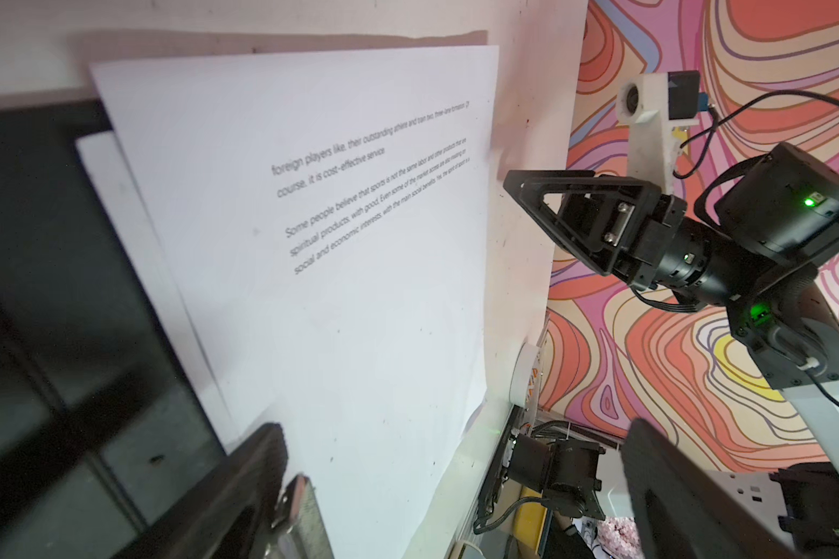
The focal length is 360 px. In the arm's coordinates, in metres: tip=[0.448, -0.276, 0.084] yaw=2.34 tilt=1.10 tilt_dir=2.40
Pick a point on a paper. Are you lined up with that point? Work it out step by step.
Paper: pixel (300, 210)
Spot straight below the gripper: (269, 365)
Error right in the picture ≈ 0.021 m
Error up in the picture ≈ 0.045 m
Picture right, in the arm's axes = (cos(yaw), sin(yaw)) = (cos(2.34), sin(2.34)) = (-0.696, 0.718)
Picture up, in the arm's axes = (-sin(yaw), cos(yaw)) = (-0.718, -0.696)
Move = error right × picture right + error up × picture up = 0.021 × (-0.696, 0.718) + 0.045 × (-0.718, -0.696) = (-0.047, -0.016) m
New position = tip + move = (0.448, -0.276) + (-0.047, -0.016) = (0.401, -0.292) m
Length of the move = √((-0.047)² + (-0.016)²) = 0.050 m
Lined up (within 0.02 m)? 0.050 ≥ 0.02, so no
